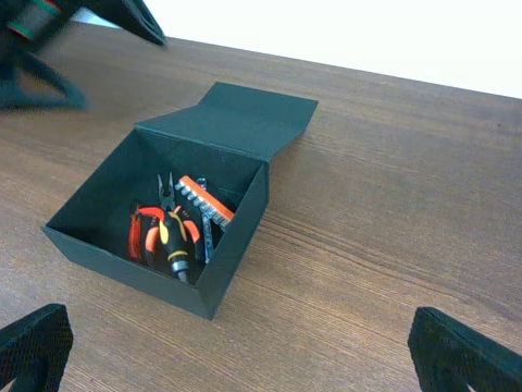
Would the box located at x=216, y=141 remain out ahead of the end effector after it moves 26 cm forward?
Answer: Yep.
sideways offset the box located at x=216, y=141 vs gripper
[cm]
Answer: 3.2 cm left.
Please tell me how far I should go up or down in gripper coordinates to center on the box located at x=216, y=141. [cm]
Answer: 5.7 cm down.
